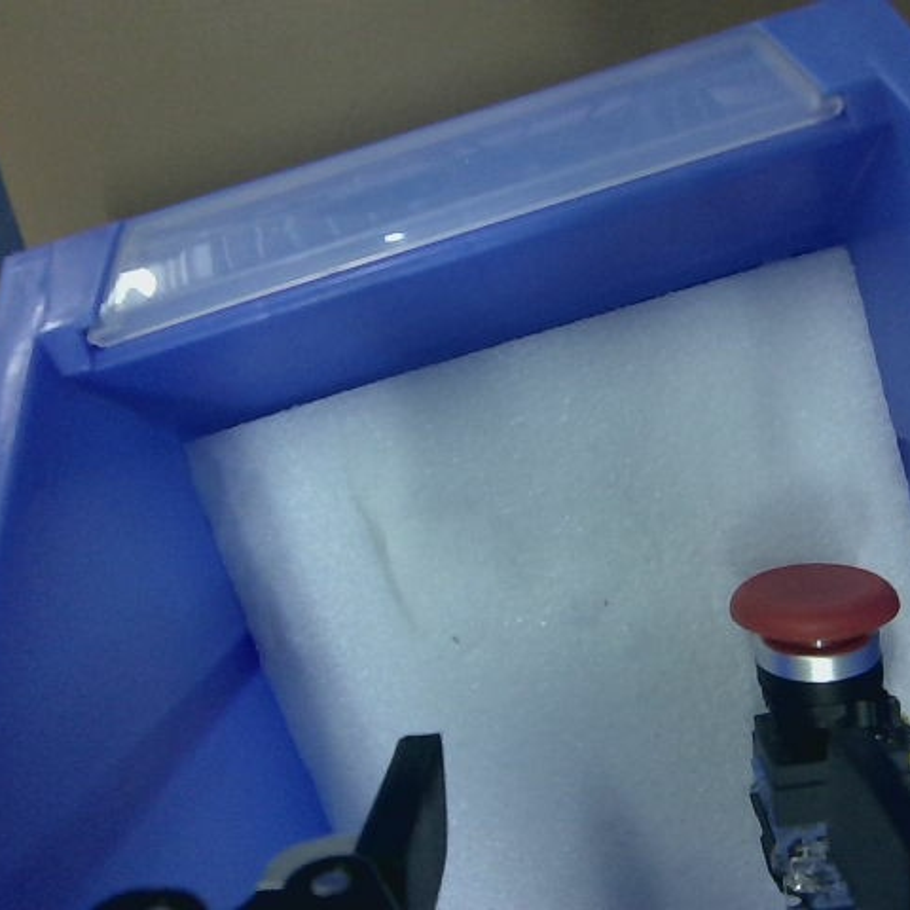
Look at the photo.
Input: Which side should I shove the blue plastic bin at (124, 749) from, right or left, so it slides out of the frame across the closer side edge?
Output: right
Input: Would a gripper starting at the left edge of the image have more or less risk of hitting the blue plastic bin at (124, 749) than one at the right edge?
Output: more
